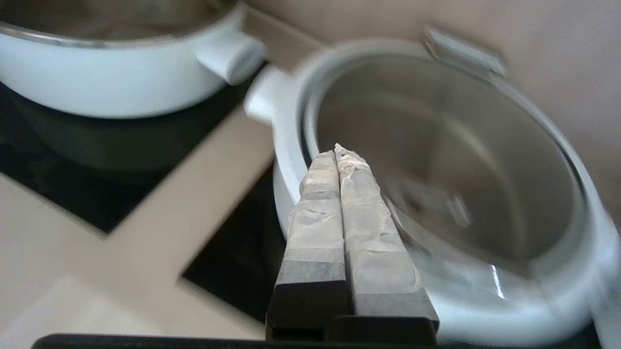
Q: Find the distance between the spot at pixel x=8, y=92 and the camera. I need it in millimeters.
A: approx. 366 millimeters
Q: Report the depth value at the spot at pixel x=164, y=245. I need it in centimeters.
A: approx. 30.3 centimeters
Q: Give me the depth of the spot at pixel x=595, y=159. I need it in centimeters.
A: approx. 45.9 centimeters
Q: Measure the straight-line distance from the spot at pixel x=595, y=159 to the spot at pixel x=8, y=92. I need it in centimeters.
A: approx. 79.0 centimeters
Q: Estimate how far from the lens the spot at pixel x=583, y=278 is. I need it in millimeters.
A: approx. 246 millimeters
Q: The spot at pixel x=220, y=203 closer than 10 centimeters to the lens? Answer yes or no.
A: no
